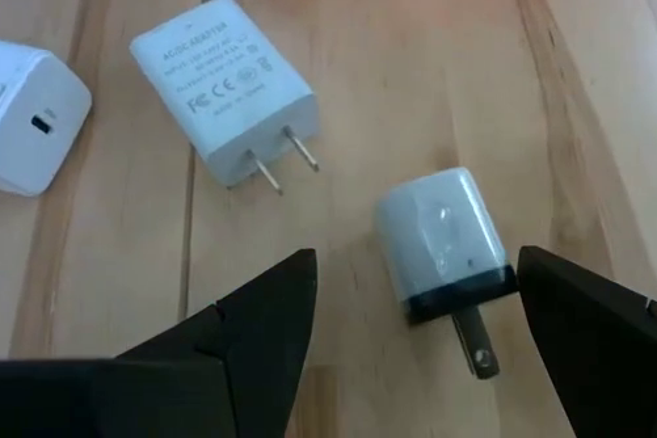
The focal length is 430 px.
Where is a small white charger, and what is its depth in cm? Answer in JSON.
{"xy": [438, 244], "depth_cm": 11.0}
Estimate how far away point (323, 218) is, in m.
0.14
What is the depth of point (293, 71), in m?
0.12
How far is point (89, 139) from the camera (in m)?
0.14
